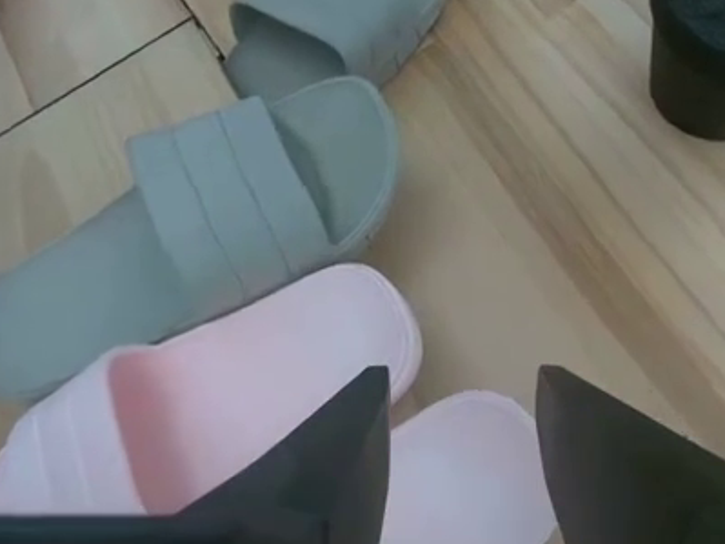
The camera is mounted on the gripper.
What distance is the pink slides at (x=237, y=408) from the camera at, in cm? 28.9 centimeters.
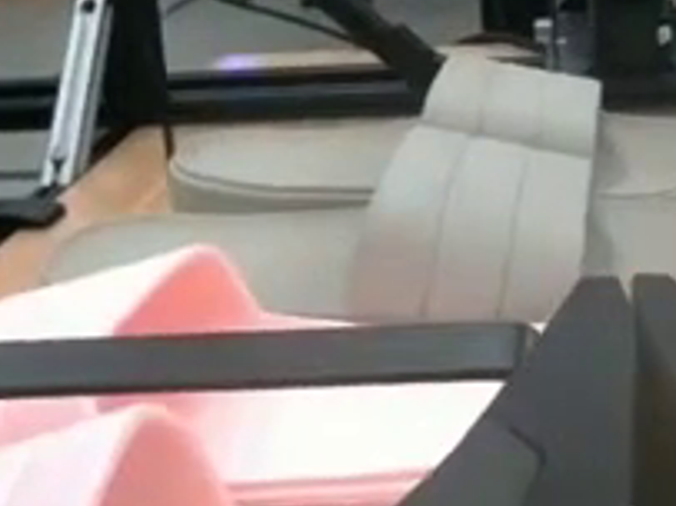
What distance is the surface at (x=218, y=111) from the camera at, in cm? 81.8 centimeters.
